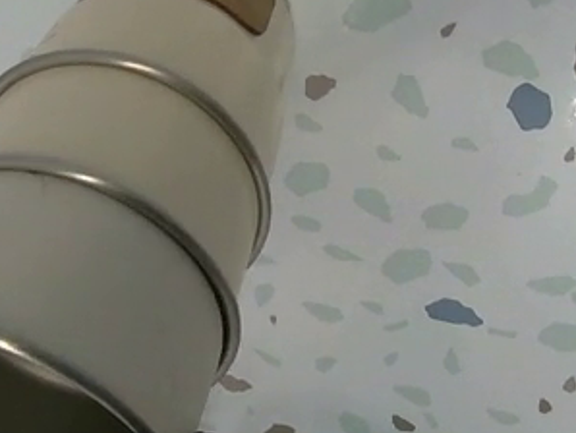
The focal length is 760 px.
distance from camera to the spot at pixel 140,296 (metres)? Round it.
approx. 0.13 metres
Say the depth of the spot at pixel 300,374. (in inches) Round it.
approx. 13 inches
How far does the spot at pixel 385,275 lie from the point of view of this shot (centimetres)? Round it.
approx. 29 centimetres
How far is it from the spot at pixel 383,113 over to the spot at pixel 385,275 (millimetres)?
approx. 68 millimetres
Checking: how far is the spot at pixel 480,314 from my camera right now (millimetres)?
approx. 291 millimetres
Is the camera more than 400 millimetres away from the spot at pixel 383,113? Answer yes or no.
no
